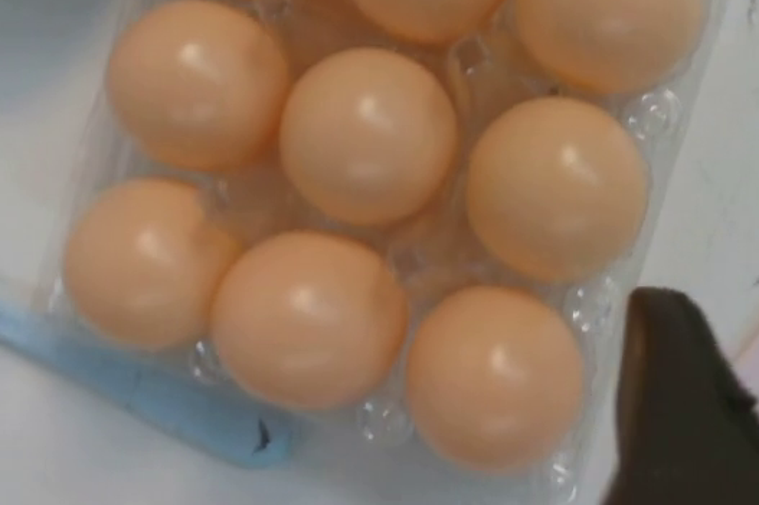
Prompt: The corner egg at (494, 380) is how far from the egg box at (657, 117)? (in inches) Reply in plain English.
Response: Looks like 3.6 in.

Prompt: Any idea how wide the corner egg is? (in inches) Reply in plain English.
Response: Maybe 1.7 in.

Prompt: What's the distance from my viewpoint to the egg box? (in inches) Reply in plain English.
Response: The egg box sits about 9.7 in away.

Prompt: At what distance from the camera does the corner egg appear? (in inches) Reply in plain English.
Response: It's 7.8 in away.

